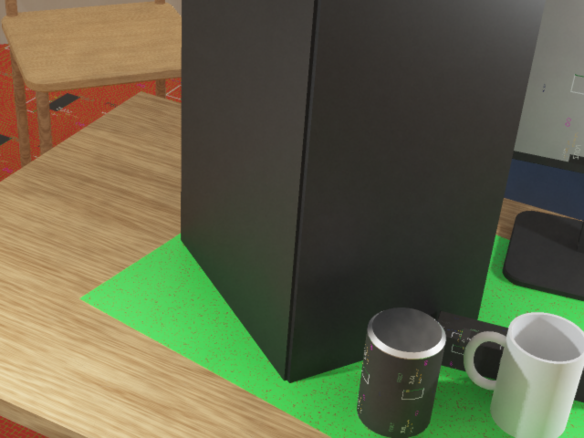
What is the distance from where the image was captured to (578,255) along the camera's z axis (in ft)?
4.02

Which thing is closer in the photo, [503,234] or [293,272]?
[293,272]

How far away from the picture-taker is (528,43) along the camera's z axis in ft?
3.03

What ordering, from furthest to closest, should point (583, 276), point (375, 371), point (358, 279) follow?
point (583, 276) > point (358, 279) > point (375, 371)

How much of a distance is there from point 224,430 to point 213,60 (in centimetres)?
37.0

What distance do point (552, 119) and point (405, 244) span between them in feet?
0.93

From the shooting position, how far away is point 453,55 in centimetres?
88.6

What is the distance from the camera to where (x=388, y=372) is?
35.77 inches

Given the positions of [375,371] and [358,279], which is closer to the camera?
[375,371]

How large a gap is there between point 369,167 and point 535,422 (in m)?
0.30

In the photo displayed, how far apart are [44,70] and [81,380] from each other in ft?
4.39

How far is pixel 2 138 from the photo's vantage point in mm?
2860

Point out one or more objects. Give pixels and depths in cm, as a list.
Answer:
- mug [530, 380]: 92.5 cm

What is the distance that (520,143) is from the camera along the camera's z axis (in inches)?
46.15

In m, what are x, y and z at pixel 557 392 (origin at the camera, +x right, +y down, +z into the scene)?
(0.251, 0.164, 0.929)

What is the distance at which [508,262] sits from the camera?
1.20 m

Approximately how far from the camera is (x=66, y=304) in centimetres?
109.8

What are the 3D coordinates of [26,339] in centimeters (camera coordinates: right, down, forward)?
(-28.1, 12.8, 104.3)
